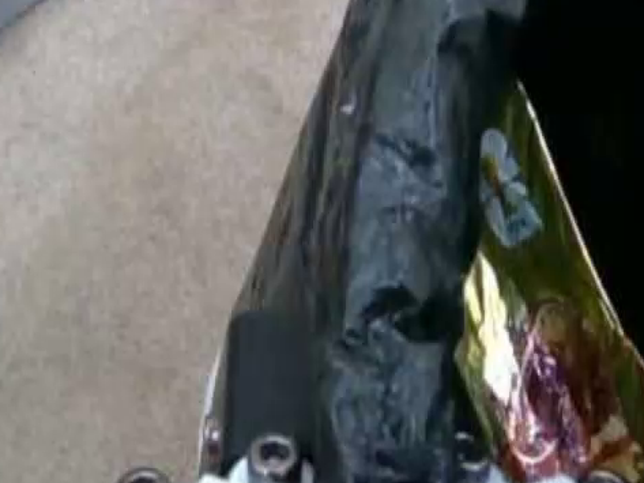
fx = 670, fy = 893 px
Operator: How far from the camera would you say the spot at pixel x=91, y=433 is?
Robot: 17.2 inches
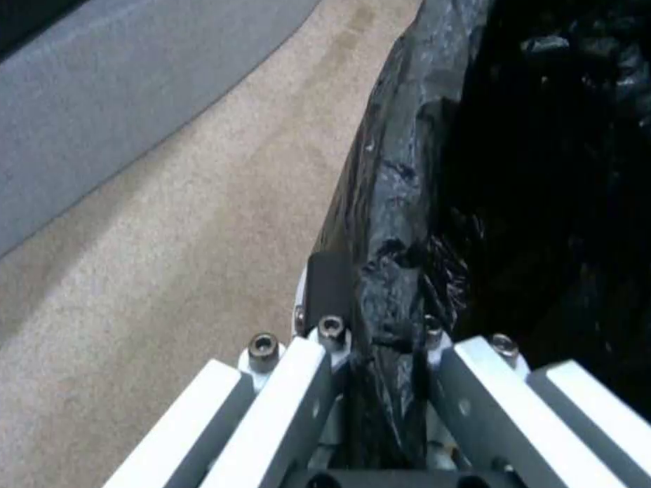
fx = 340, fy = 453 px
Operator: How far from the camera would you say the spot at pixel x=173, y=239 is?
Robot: 19.6 inches
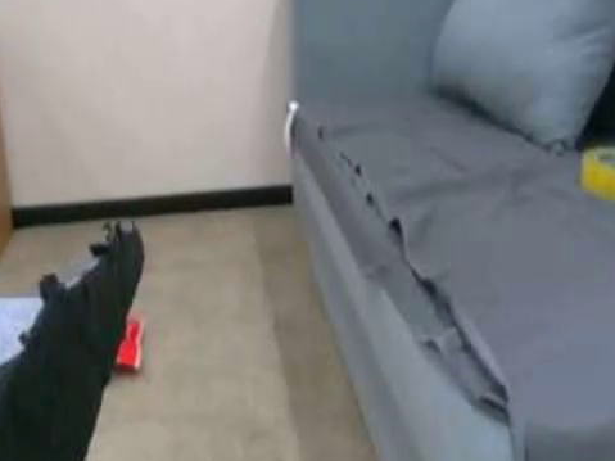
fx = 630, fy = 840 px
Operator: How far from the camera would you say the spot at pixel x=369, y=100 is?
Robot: 64.4 inches
